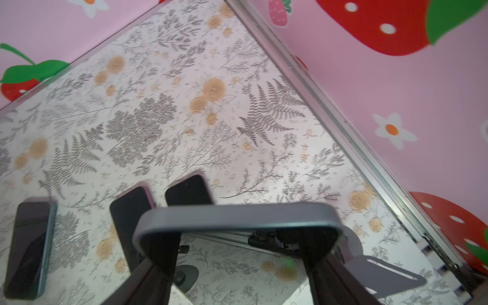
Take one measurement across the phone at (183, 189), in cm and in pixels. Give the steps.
Actual span ≈ 7.0 cm
Edge pixels: (166, 190), (207, 189)
Apparent span = √((207 - 166)² + (190 - 189)²) = 41 px
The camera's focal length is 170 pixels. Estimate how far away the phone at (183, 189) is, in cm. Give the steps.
Depth = focal length × actual span / apparent span = 170 × 7.0 / 41 = 29.0 cm
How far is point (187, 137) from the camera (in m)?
0.315
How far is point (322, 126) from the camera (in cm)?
29.5
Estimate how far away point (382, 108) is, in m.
0.248
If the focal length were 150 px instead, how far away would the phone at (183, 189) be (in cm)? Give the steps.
Depth = focal length × actual span / apparent span = 150 × 7.0 / 41 = 25.6 cm
